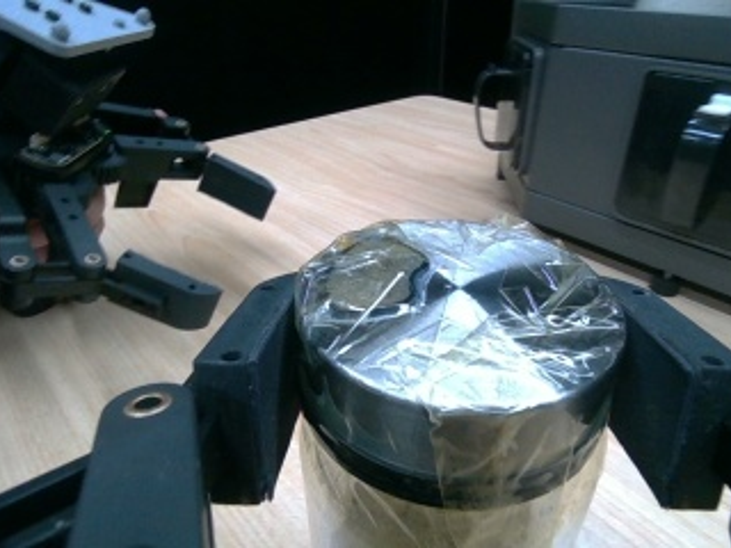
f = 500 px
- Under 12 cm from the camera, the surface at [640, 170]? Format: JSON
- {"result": false}
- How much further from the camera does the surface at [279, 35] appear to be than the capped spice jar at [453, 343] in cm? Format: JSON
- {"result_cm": 102.8}
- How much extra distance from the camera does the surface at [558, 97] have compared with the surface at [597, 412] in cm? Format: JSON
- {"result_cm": 19.0}
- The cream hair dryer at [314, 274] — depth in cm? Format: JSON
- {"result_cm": null}
